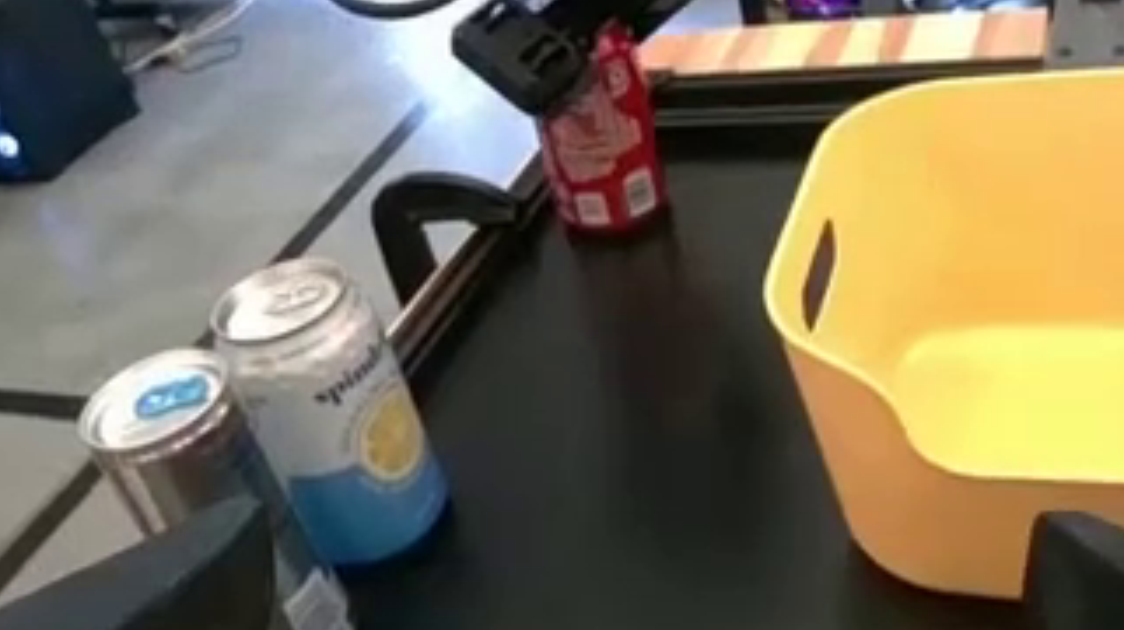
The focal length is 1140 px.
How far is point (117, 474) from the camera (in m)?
0.38
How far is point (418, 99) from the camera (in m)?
3.15
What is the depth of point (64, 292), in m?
2.74
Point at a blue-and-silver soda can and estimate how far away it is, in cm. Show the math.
Location: (320, 386)
Opposite edges: (270, 267), (393, 553)
Span in pixels = sqrt((393 - 270)^2 + (553 - 267)^2) = 311 px
Physical span: about 12.8 cm
Distance from the camera = focal length * physical span / span in pixels = 1140 * 12.8 / 311 = 46.9 cm
